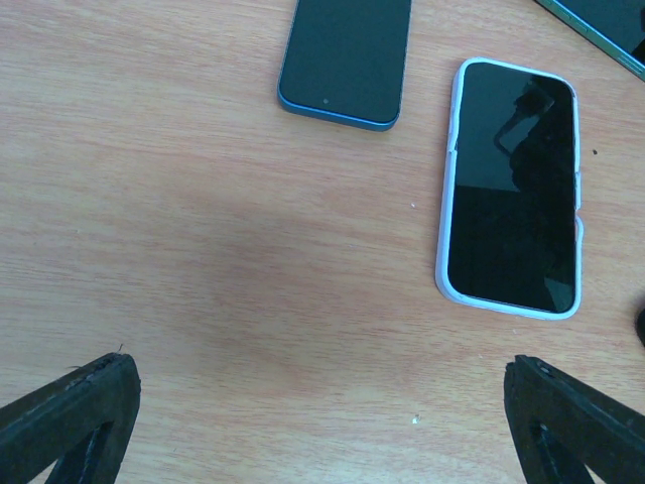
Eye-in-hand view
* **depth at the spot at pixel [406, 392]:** 192 millimetres
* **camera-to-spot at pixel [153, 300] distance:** 191 millimetres
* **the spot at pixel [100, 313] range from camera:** 187 millimetres
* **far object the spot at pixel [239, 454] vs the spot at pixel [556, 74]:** The spot at pixel [556, 74]
